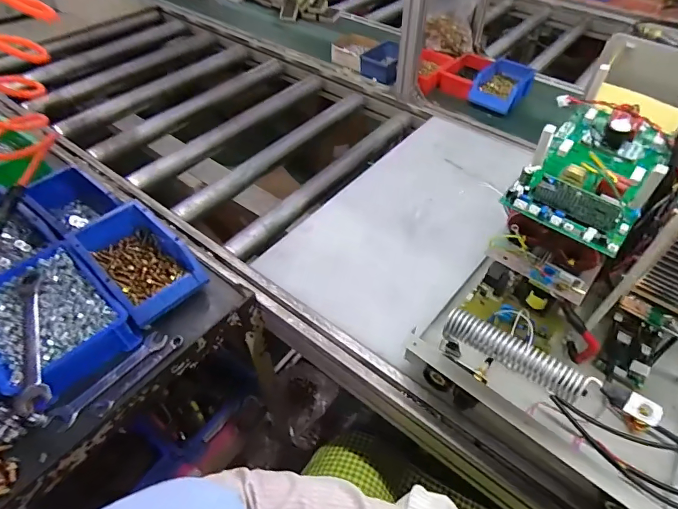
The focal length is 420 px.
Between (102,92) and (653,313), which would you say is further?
(102,92)

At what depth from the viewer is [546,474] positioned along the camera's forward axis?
18.70 inches

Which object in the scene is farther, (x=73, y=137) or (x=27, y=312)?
(x=73, y=137)

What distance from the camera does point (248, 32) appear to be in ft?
4.234

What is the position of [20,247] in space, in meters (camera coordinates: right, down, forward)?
(-0.469, -0.010, 0.641)

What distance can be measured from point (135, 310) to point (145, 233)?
6.07 inches

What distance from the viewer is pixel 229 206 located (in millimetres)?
1162

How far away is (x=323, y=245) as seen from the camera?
732 mm

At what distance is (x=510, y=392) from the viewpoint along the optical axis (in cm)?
50.2

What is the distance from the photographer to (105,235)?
65.1 cm

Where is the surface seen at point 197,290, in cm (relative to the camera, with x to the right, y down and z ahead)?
(-20.6, 5.3, 62.2)

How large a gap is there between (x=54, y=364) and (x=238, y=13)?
1231 mm

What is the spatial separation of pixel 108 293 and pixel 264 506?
362mm

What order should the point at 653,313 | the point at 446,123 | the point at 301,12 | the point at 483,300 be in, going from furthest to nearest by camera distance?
the point at 301,12 > the point at 446,123 > the point at 483,300 > the point at 653,313

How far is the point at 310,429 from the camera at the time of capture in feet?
3.556

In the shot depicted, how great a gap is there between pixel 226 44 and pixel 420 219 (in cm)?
93.3

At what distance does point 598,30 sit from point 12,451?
180.2 cm

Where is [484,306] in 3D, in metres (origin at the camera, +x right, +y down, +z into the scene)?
(0.210, 0.075, 0.588)

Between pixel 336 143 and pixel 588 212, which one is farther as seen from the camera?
pixel 336 143

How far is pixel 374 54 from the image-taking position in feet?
3.582

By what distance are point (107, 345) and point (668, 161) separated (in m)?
0.723

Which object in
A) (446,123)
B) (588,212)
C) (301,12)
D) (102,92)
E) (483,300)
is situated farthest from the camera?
(301,12)

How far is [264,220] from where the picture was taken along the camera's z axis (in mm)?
761
